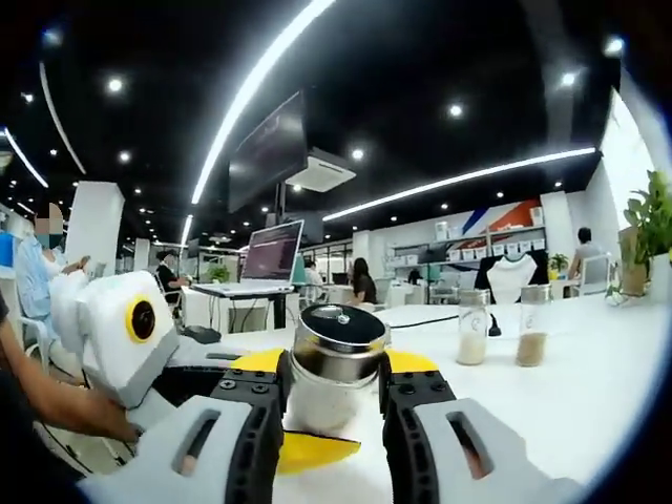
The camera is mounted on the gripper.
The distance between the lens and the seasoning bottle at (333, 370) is 0.09 m.
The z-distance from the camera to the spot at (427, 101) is 2.02 m.
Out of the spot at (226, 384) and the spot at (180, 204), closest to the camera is the spot at (226, 384).
